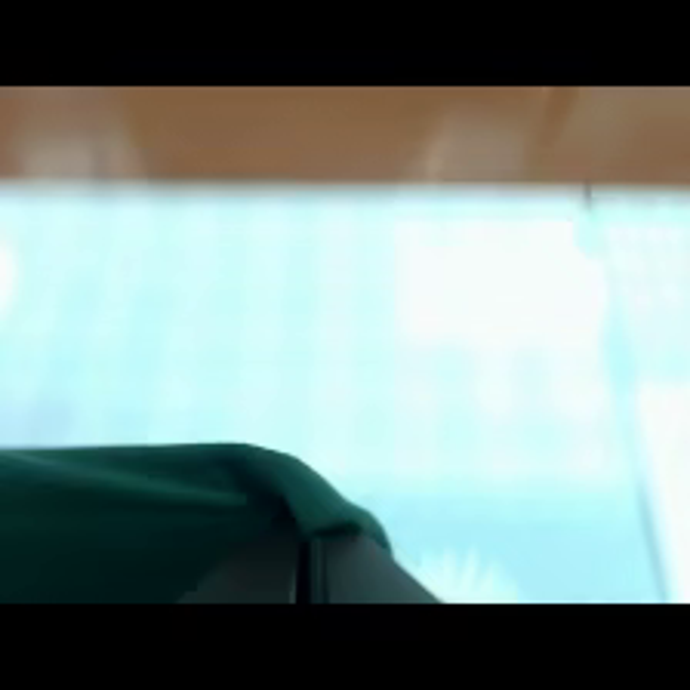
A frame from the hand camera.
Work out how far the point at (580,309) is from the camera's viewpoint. 757 mm.
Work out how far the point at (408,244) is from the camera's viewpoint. 809 mm.
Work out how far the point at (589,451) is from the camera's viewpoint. 674 mm.
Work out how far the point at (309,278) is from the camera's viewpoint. 792 mm.
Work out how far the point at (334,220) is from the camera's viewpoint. 831 mm.
